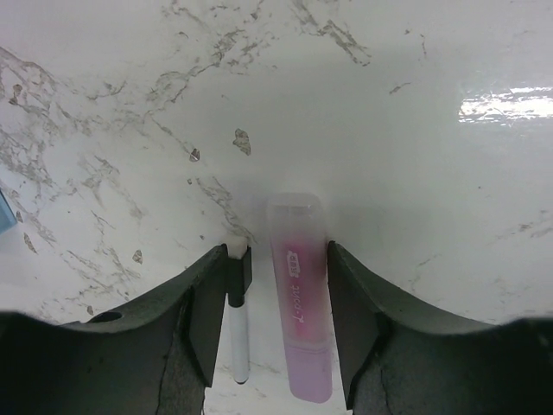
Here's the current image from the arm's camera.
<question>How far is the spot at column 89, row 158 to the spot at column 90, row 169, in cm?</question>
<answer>That's roughly 0.6 centimeters.</answer>
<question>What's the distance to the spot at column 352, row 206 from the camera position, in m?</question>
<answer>Around 0.138 meters.</answer>
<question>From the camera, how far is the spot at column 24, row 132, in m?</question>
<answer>Approximately 0.177 meters.</answer>
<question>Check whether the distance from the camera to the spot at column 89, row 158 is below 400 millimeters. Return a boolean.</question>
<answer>True</answer>
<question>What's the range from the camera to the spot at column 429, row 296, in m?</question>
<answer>About 0.147 meters from the camera.</answer>
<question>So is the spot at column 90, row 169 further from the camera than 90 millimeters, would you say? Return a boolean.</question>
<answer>True</answer>
